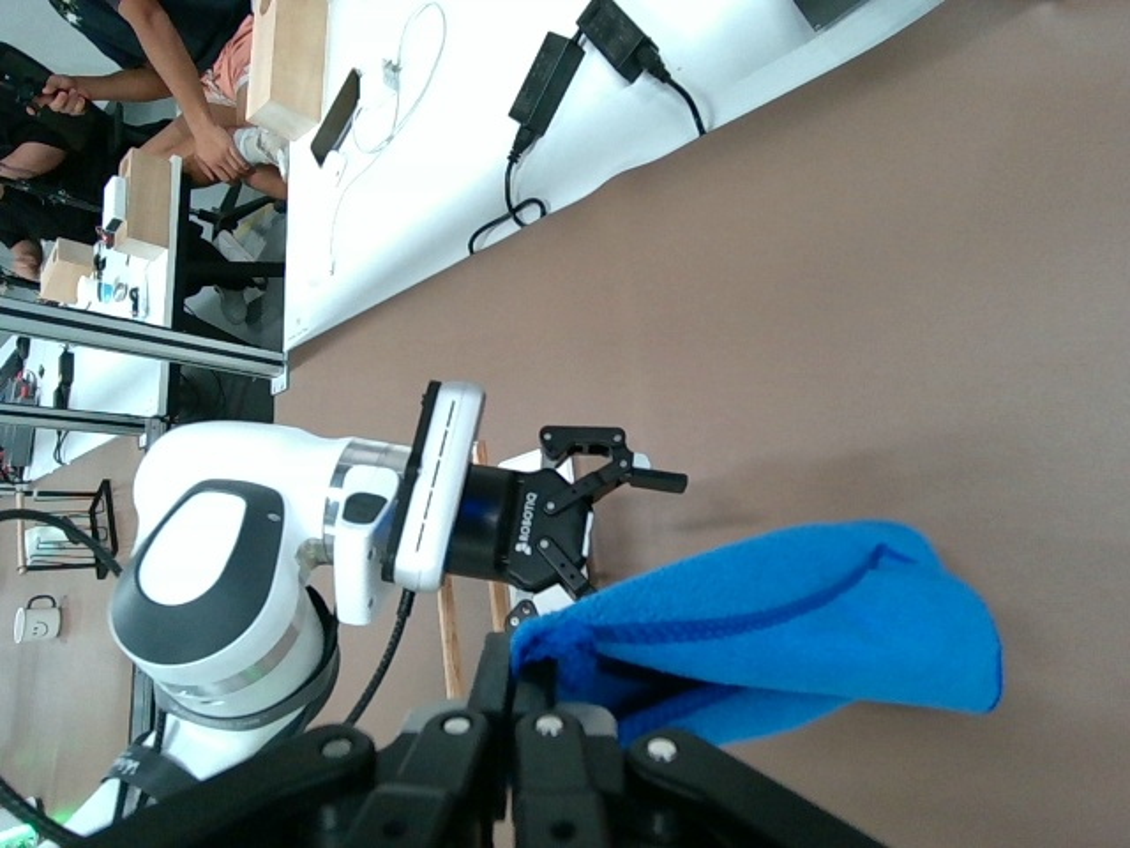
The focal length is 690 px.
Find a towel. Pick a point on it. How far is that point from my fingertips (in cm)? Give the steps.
Where the fingertips would meet: at (524, 675), depth ≈ 16.4 cm
Towel: at (795, 628), depth ≈ 17.5 cm
Ahead = object depth − fingertip depth = 17.5 − 16.4 = 1.1 cm
Right of the fingertips ≈ 6.9 cm
Down from the fingertips ≈ -0.8 cm
Distance = √(ahead² + right² + down²) = √(1.1² + 6.9² + (-0.8)²) = 7.0 cm
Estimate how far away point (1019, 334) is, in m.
0.475
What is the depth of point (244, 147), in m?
1.785
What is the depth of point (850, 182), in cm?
56.9
